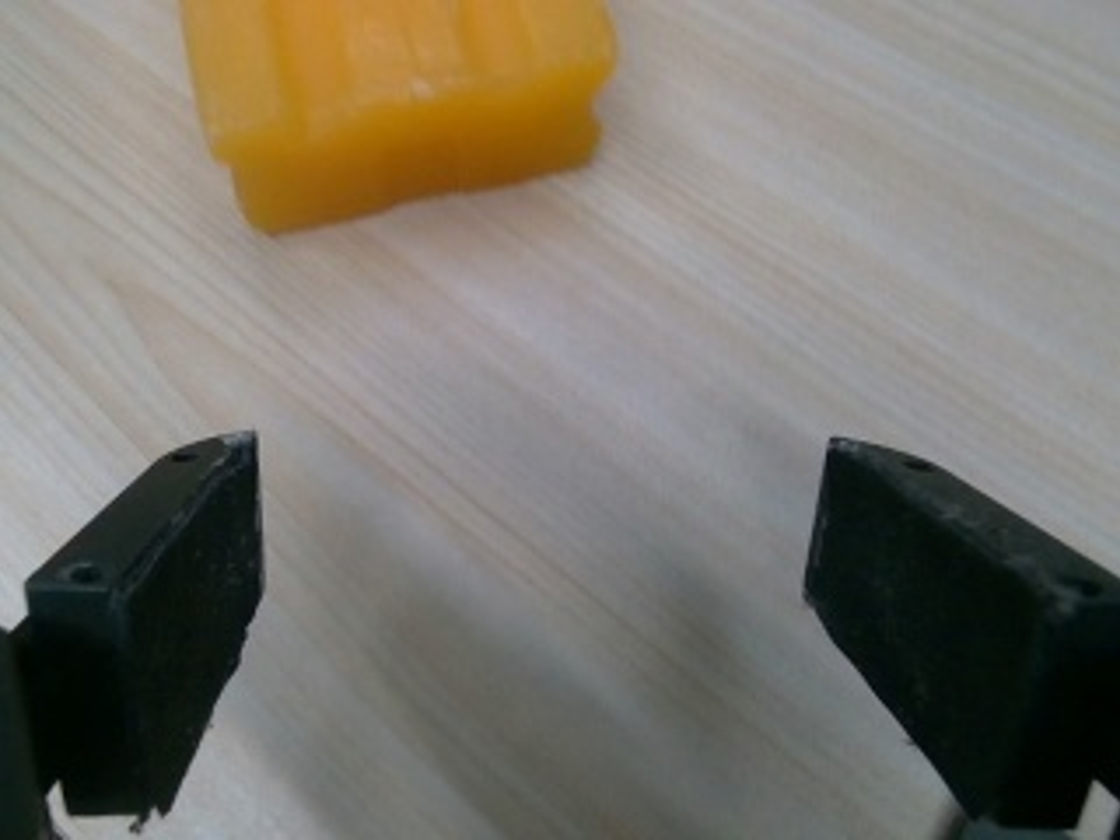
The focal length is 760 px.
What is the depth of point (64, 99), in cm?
16.1
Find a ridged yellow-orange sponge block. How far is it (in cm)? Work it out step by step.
Location: (383, 103)
Edges: (201, 115), (589, 115)
Span in the image = 589 - 201 = 388 px
Actual span: about 6.6 cm
Depth = focal length * actual span / span in the image = 760 * 6.6 / 388 = 12.9 cm
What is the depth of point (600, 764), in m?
0.117
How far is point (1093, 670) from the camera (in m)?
0.062
